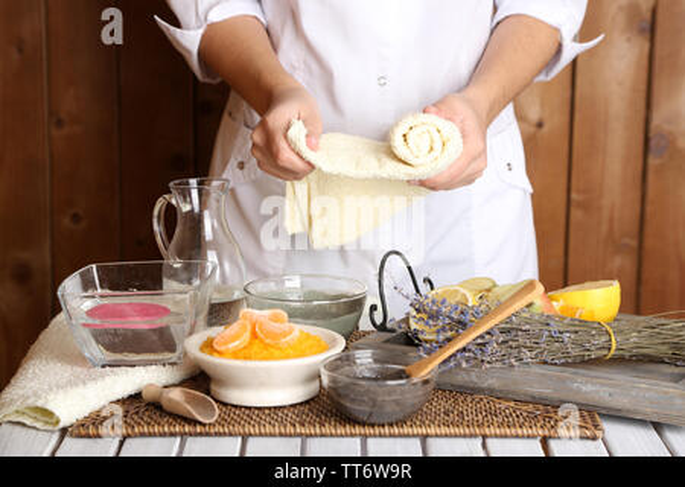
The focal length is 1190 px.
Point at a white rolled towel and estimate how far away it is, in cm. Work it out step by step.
Position in the image: (366, 177)
Opposite edges: (285, 221), (458, 130)
Span in the image = sqrt((458 - 285)**2 + (221 - 130)**2) = 195 px
True span ~ 20.7 cm
Depth = focal length * true span / span in the image = 1190 * 20.7 / 195 = 126.3 cm
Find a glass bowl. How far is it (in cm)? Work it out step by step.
Position in the image: (137, 309)
Opposite edges: (67, 321), (210, 294)
Span in the image = sqrt((210 - 67)**2 + (321 - 294)**2) = 146 px
True span ~ 12.8 cm
Depth = focal length * true span / span in the image = 1190 * 12.8 / 146 = 104.3 cm
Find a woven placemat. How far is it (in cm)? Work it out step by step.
Position in the image: (334, 423)
Opposite edges: (82, 419), (598, 419)
Span in the image = 598 - 82 = 516 px
True span ~ 42.7 cm
Depth = focal length * true span / span in the image = 1190 * 42.7 / 516 = 98.5 cm
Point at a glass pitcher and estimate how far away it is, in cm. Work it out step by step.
Position in the image: (204, 241)
Opposite edges: (180, 180), (235, 320)
Span in the image = sqrt((235 - 180)**2 + (320 - 180)**2) = 150 px
True span ~ 14.7 cm
Depth = focal length * true span / span in the image = 1190 * 14.7 / 150 = 116.6 cm
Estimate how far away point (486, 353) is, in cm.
103.1
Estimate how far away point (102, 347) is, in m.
1.049
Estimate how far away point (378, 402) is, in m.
0.961
